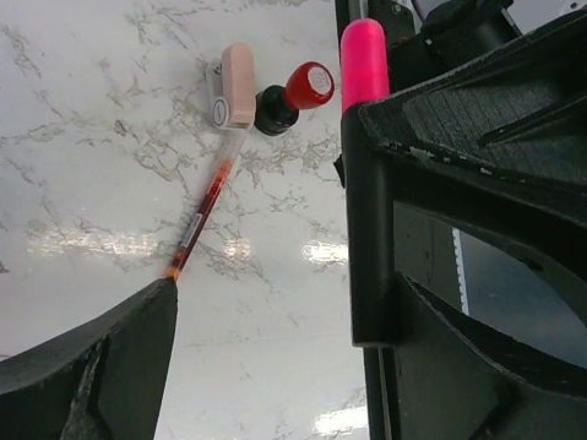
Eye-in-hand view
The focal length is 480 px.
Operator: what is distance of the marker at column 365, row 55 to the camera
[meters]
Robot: The marker at column 365, row 55 sits about 0.156 m away.
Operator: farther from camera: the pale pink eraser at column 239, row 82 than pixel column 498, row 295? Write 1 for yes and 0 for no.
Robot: 0
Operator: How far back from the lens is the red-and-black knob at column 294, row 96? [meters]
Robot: Around 0.392 m.
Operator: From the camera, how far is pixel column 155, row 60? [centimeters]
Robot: Estimated at 38.4 cm.
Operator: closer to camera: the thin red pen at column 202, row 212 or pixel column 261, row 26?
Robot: The thin red pen at column 202, row 212 is in front.
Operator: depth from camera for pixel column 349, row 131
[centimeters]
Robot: Somewhere near 14.8 cm.
